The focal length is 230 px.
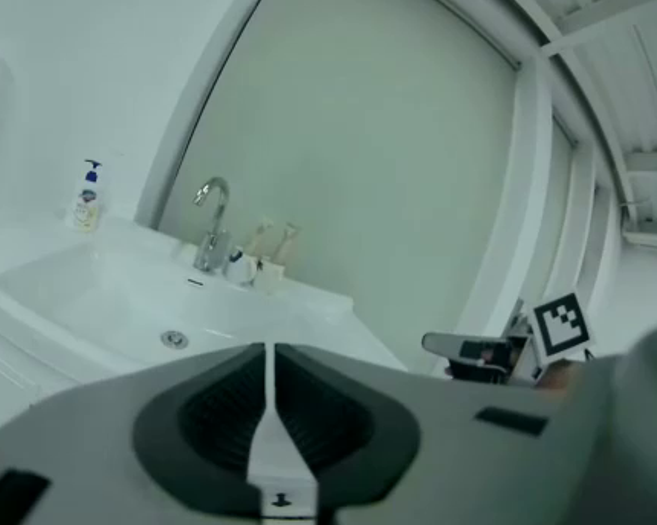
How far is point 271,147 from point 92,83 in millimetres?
681

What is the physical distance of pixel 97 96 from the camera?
37.3 centimetres

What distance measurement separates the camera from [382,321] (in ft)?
3.55

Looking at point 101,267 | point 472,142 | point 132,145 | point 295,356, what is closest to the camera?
point 295,356

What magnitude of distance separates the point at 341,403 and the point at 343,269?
2.896 ft

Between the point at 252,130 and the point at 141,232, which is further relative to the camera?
the point at 252,130

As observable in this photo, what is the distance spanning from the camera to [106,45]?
0.32 meters

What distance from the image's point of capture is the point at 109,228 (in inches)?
18.44

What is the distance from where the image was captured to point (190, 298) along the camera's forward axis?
1.731ft

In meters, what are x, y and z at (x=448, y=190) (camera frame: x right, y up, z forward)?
(0.584, 0.328, 1.055)

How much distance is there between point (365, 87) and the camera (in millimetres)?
816

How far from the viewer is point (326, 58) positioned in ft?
2.41

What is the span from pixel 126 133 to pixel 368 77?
95.9 cm

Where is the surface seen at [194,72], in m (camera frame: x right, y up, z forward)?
(-0.383, 0.585, 0.482)

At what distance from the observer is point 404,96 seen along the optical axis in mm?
882

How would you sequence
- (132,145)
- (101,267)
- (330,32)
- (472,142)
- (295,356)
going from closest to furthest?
(295,356) → (101,267) → (132,145) → (330,32) → (472,142)

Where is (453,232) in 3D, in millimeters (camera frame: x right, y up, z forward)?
(618, 133, 1117)

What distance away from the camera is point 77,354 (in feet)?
0.49

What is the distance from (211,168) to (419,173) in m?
0.87

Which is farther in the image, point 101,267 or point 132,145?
point 132,145

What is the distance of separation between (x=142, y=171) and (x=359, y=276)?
2.908 ft

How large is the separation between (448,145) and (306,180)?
2.422ft

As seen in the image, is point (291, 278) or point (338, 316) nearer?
point (338, 316)
